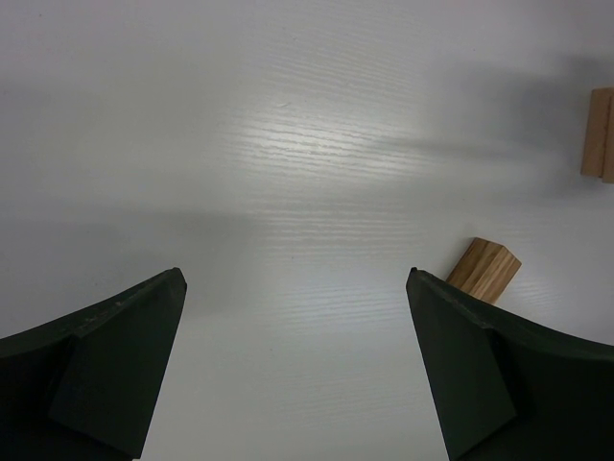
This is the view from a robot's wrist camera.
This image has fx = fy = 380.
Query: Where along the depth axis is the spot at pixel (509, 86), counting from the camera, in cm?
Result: 30 centimetres
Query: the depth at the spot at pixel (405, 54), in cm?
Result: 26 centimetres
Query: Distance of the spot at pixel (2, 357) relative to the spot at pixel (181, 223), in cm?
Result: 17 centimetres
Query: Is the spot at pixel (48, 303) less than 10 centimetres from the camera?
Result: no
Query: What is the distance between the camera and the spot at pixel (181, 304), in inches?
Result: 6 inches
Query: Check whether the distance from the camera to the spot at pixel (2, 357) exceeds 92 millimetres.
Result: no
